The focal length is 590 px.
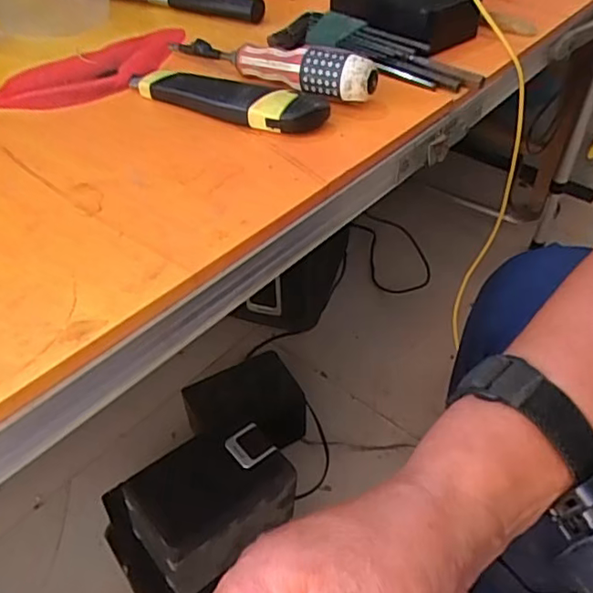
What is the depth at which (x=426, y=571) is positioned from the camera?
212 mm

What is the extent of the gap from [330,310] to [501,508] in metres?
0.788

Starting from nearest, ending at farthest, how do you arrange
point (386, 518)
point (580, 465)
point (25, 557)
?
point (386, 518) < point (580, 465) < point (25, 557)

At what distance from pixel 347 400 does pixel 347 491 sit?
141 millimetres

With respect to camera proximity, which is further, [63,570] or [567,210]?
[567,210]

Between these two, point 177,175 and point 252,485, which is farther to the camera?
point 252,485

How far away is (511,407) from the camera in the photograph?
25.1 cm

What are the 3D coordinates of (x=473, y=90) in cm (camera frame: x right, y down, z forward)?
(13.4, -15.6, 44.5)

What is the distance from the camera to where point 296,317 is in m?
1.011

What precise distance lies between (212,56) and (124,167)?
155 mm

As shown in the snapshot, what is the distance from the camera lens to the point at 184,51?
0.477 m

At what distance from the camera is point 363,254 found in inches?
40.87

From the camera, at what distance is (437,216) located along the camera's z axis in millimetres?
1044

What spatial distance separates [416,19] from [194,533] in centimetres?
47.1

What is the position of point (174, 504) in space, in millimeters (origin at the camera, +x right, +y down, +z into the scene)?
(-111, 190, 533)

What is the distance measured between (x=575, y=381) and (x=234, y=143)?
0.822 feet

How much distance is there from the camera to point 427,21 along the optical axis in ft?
1.503

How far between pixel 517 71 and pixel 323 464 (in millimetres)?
540

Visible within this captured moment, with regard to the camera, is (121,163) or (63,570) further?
(63,570)

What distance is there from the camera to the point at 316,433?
0.818m

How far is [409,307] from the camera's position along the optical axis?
101.4 centimetres

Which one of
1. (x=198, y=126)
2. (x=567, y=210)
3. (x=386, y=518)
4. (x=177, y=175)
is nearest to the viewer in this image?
(x=386, y=518)

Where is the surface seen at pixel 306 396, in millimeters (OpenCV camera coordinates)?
(14, 146, 858)
